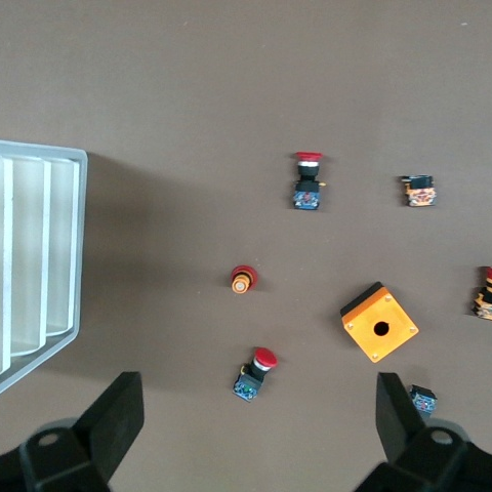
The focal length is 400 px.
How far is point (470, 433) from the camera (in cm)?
64.4
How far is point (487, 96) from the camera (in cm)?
54.4
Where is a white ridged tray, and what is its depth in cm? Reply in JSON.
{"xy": [18, 267], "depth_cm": 47.4}
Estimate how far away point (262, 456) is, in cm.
65.7
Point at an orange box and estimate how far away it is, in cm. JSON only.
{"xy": [379, 321], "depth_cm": 54.3}
